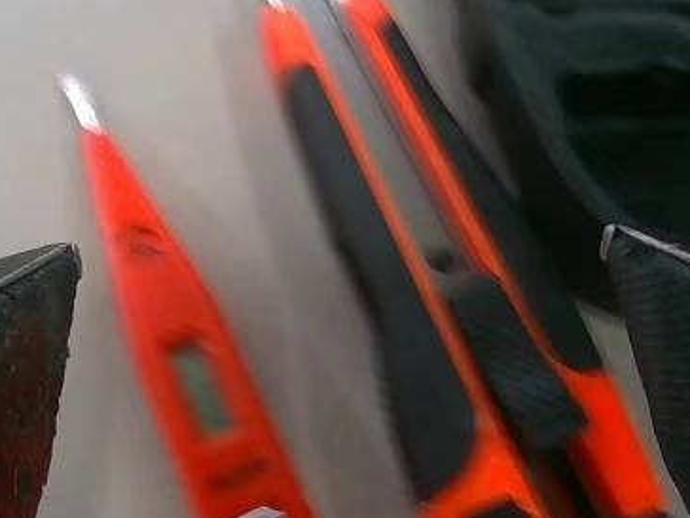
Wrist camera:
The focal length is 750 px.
> Estimate the distance between the camera and the knife at (x=429, y=342).
[1] 12.3 cm
[2] 23.6 cm
[1] 12.3 cm
> What's the distance to point (x=317, y=300) from the camera position?
[1] 24.3 cm
[2] 13.7 cm
[2] 13.7 cm
> Is distance camera to the tester at (x=194, y=395) smaller than 7 cm?
[1] Yes
[2] No
[2] No
> How much distance separates the camera from point (x=503, y=160)?
[1] 15.1 cm
[2] 29.1 cm
[1] 15.1 cm
> How far away from the viewer does point (x=440, y=243) sit?
[1] 6.8 cm
[2] 27.2 cm
[3] 13.6 cm
[3] 13.6 cm
